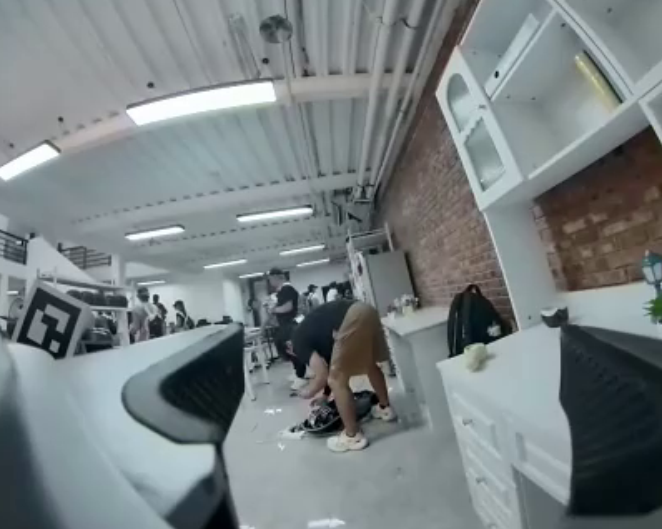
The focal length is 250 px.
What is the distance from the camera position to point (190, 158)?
10.123ft

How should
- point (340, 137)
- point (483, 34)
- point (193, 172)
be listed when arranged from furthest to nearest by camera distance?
point (193, 172), point (340, 137), point (483, 34)

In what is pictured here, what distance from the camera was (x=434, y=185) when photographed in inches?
77.98

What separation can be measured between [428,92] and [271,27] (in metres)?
1.309

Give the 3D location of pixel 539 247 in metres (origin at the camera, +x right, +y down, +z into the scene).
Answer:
(0.882, -0.038, 0.846)

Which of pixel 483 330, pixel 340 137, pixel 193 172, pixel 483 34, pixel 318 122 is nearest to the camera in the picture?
pixel 483 34

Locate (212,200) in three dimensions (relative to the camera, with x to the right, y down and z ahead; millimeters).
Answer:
(-2011, -990, 4071)

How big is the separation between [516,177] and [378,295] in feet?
8.735

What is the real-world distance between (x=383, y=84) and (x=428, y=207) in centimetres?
123.3

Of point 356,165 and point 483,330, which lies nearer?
point 483,330

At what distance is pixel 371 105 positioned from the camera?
1.874 metres

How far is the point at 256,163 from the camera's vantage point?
11.172 ft

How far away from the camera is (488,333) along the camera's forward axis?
121.2 centimetres

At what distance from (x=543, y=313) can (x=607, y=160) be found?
60.0cm

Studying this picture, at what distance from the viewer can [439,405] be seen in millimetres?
1614

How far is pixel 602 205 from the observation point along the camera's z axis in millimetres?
547

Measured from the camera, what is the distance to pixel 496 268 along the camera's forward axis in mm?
1355

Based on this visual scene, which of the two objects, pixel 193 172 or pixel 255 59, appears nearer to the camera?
pixel 255 59

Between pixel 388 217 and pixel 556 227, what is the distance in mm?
3307

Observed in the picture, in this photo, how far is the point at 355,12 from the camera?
4.222ft

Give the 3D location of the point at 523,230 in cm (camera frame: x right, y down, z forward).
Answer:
(80.4, -11.6, 85.9)

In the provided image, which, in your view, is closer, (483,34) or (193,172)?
(483,34)

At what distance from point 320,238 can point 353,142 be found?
2352 millimetres
